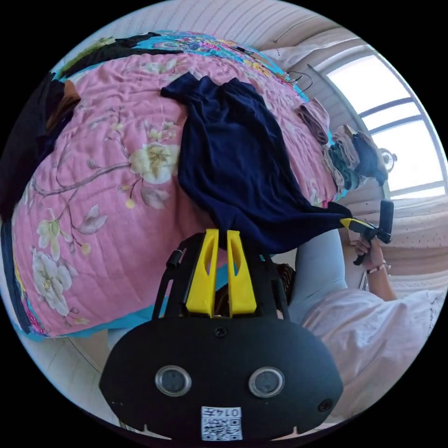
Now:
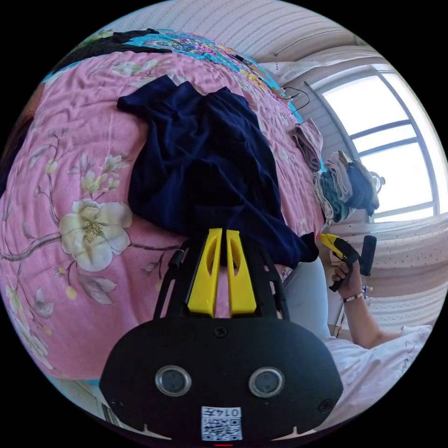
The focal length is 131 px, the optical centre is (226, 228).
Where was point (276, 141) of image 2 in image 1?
[282, 117]
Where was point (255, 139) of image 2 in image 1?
[262, 113]
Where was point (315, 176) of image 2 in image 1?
[323, 148]
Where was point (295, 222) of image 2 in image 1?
[304, 179]
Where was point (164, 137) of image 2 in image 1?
[200, 112]
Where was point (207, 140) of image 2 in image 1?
[228, 114]
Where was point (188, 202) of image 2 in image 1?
[220, 149]
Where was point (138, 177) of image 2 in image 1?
[188, 132]
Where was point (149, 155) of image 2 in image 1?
[193, 121]
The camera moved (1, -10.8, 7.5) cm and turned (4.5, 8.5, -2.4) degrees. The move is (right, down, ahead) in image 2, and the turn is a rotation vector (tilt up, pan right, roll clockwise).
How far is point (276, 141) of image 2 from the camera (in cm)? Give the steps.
Match in image 1: (282, 117)
Lens distortion: too large to triangulate
Estimated depth ≈ 37.3 cm
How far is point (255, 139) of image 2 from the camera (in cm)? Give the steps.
Match in image 1: (262, 113)
Lens distortion: too large to triangulate
Estimated depth ≈ 25.9 cm
